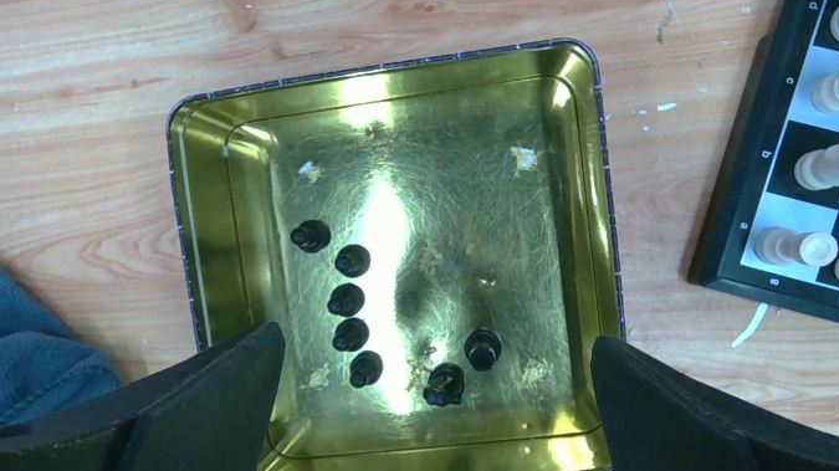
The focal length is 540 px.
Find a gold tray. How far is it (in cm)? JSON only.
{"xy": [433, 152], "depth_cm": 25.2}
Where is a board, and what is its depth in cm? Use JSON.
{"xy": [758, 201], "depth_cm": 23.0}
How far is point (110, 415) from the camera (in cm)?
8.2
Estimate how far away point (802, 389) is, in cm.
25.0
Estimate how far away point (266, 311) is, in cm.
26.6
